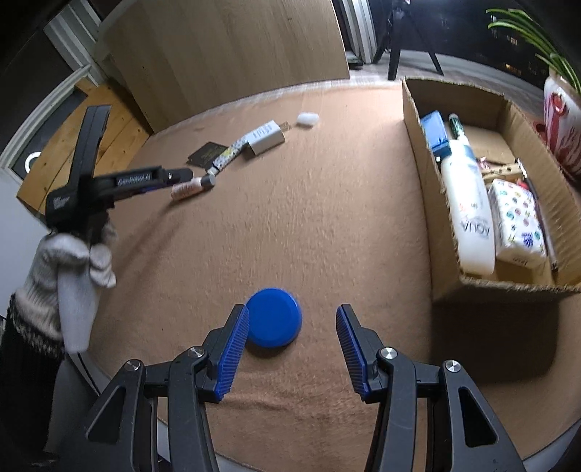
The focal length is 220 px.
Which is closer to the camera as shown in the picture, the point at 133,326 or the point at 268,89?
the point at 133,326

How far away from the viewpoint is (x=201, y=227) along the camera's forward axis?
0.850 feet

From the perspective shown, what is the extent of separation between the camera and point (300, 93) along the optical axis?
33.4cm

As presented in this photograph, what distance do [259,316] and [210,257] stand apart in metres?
0.096

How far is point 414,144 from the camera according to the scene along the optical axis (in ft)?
0.649

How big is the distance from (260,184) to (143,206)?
9.61 inches

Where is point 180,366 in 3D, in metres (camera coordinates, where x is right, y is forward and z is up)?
(-0.038, 0.064, -0.040)

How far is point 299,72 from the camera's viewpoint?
1.107 feet

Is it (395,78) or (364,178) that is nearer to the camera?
(364,178)

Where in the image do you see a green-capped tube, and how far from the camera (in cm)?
(456, 125), 18.6 cm

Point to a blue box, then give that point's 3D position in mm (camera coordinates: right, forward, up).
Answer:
[436, 133], at (157, 180, 129)

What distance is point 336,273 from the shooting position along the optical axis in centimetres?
18.6

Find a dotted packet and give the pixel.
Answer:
(516, 222)

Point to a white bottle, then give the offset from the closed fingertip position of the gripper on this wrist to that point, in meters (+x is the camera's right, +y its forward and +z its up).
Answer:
(468, 211), offset (0.138, 0.004, 0.069)

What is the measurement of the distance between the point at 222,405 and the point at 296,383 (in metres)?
0.076

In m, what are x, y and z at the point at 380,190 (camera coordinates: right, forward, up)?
(0.089, 0.205, 0.061)

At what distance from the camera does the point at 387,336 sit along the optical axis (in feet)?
0.498

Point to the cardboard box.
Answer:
(508,285)

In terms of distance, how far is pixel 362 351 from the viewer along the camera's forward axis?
0.249 ft

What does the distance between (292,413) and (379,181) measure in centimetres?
22.9

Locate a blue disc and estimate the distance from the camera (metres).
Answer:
[273, 322], 0.173 metres

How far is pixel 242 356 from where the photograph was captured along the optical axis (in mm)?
178
